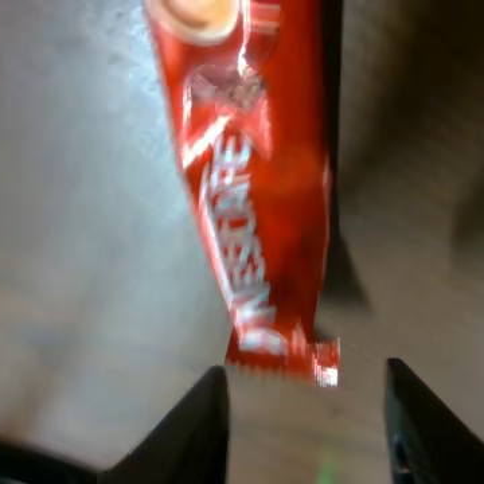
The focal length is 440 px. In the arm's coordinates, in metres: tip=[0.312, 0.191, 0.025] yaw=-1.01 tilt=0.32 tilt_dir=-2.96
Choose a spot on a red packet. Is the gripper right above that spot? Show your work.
Red packet: pixel (239, 49)
Going straight down, the gripper lands at: (305, 334)
Error right in the picture ≈ -0.012 m
Error up in the picture ≈ 0.066 m
Picture right, in the arm's axes = (cos(yaw), sin(yaw)) = (cos(-1.01), sin(-1.01)) = (0.532, -0.847)
Picture up, in the arm's axes = (-sin(yaw), cos(yaw)) = (0.847, 0.532)
Move = error right × picture right + error up × picture up = -0.012 × (0.532, -0.847) + 0.066 × (0.847, 0.532) = (0.050, 0.045) m
Target = tip + move = (0.312, 0.191) + (0.050, 0.045) = (0.362, 0.236) m
Distance to move = √(0.050² + 0.045²) = 0.067 m
Lined up (within 0.02 m)? 0.067 ≥ 0.02, so no
